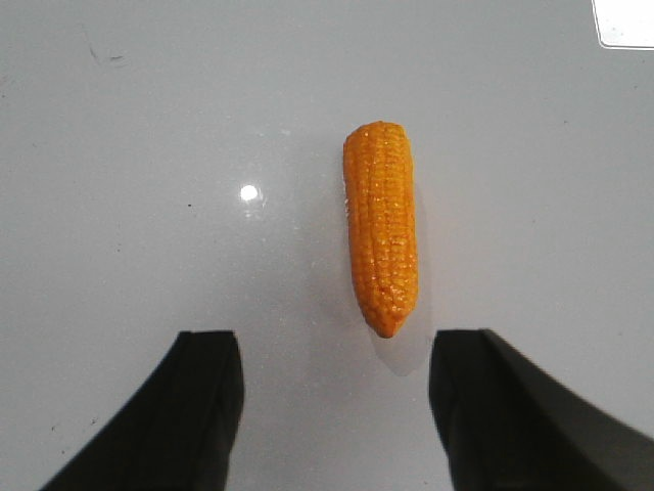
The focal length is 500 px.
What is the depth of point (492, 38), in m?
0.400
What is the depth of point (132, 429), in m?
0.080
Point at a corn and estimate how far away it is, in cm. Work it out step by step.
Position in the image: (378, 163)
Opposite edges: (375, 123), (386, 336)
Size in pixels = √((386 − 375)² + (336 − 123)²) = 213 px
Physical size ≈ 13.1 cm
Depth = focal length × physical size / size in pixels = 500 × 13.1 / 213 = 30.8 cm
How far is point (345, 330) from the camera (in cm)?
30.6
